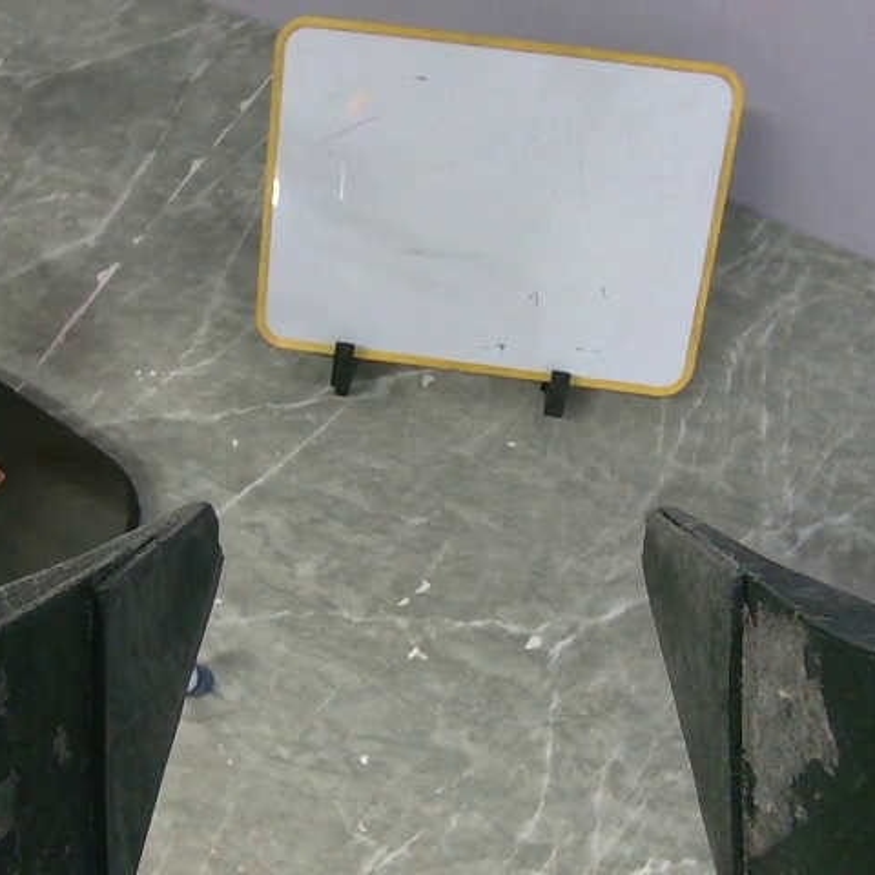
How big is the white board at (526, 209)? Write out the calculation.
Actual size ~ 29.7 cm
Endpoints: (268, 177), (716, 234)
Apparent size = sqrt((716 - 268)**2 + (234 - 177)**2) = 452 px
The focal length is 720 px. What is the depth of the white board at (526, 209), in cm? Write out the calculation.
Distance = focal length * actual size / apparent size = 720 * 29.7 / 452 = 47.3 cm
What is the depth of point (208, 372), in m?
0.515
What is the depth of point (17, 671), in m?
0.083
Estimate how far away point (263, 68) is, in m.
0.627
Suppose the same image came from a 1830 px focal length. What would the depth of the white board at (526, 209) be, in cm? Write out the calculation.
Distance = focal length * actual size / apparent size = 1830 * 29.7 / 452 = 120.2 cm
